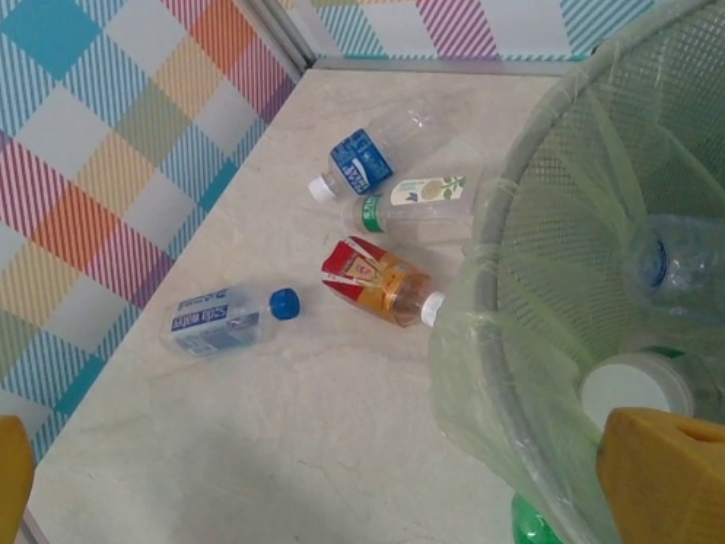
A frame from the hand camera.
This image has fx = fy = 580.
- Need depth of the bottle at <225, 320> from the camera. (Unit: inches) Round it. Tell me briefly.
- About 23 inches.
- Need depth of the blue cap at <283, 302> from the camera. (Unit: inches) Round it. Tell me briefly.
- About 23 inches.
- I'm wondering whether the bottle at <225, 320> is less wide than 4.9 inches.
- Yes
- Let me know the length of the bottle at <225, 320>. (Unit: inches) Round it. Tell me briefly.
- Roughly 6 inches.
